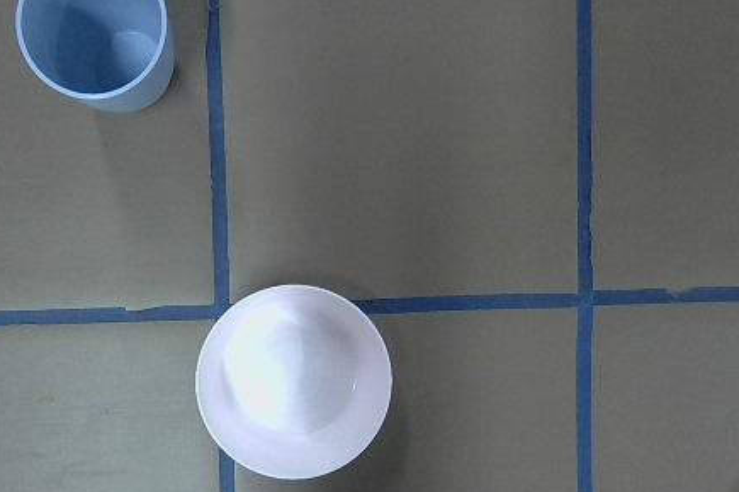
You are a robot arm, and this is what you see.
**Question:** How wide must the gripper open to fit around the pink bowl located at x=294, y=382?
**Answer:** Roughly 4.8 inches.

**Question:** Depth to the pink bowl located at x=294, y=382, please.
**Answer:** Approximately 20.4 inches.

